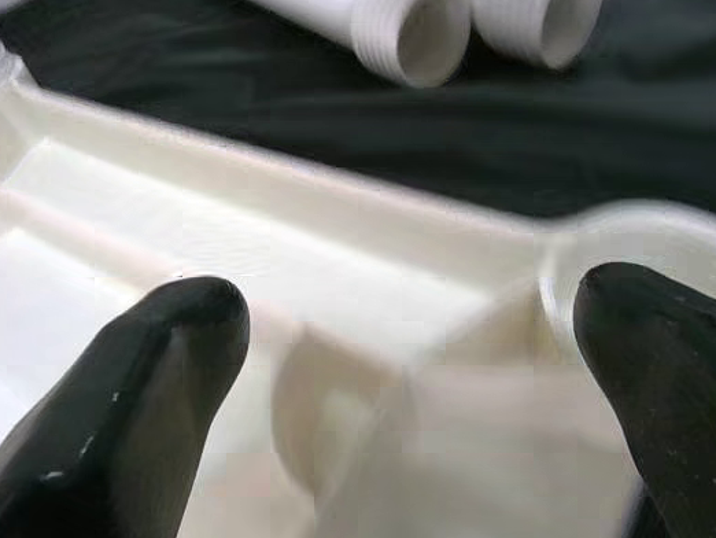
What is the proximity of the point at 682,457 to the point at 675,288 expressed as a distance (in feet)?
0.078

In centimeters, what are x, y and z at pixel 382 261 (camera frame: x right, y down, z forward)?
(0.8, -0.2, 18.8)

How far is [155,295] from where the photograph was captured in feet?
0.283

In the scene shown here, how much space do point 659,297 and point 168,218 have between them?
0.190 m

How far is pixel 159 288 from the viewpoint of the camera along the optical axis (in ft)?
0.298

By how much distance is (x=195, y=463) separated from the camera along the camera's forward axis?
8.4 cm

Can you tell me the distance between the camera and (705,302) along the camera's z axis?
0.251 ft

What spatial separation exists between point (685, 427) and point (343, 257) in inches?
5.25

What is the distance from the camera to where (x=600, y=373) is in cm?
9.4

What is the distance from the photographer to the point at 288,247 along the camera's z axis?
0.203 m

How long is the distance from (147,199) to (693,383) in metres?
0.218

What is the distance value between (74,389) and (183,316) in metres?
0.019

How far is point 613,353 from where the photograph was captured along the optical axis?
0.088 metres

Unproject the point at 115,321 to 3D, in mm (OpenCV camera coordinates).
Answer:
(-34, 7, 77)

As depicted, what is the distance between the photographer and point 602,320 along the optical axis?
0.090 metres

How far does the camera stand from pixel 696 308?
0.074 meters

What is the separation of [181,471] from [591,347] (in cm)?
6.8

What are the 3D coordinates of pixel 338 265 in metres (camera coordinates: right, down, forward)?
(-0.007, -0.001, 0.192)
